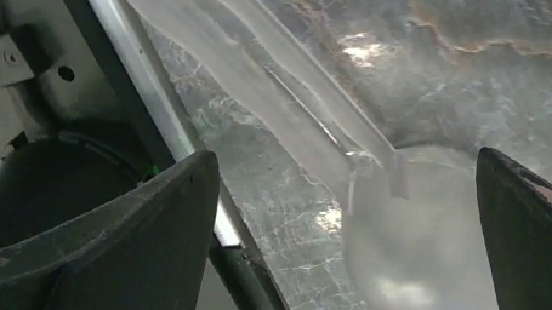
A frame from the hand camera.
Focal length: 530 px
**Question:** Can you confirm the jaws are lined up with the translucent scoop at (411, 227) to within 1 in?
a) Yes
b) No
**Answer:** b

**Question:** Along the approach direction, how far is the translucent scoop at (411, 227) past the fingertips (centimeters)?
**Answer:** 0.8 cm

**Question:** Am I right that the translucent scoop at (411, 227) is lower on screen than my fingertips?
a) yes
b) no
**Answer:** a

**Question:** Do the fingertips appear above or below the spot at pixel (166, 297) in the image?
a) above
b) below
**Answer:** a

